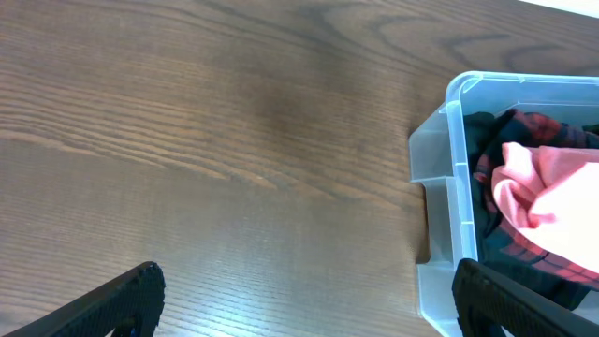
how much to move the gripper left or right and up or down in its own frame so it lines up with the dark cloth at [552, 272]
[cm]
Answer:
Right 24.6 cm and down 14.8 cm
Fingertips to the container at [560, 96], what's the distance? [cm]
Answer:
35.1 cm
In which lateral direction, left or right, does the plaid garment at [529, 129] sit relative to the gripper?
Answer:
Right
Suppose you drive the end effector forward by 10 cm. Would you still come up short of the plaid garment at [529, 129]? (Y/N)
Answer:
Y
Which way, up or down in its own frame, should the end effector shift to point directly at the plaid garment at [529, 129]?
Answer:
Down
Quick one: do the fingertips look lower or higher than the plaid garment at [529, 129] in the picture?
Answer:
Lower
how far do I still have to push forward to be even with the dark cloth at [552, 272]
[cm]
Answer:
15.0 cm
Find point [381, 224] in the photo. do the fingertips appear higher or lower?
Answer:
Lower
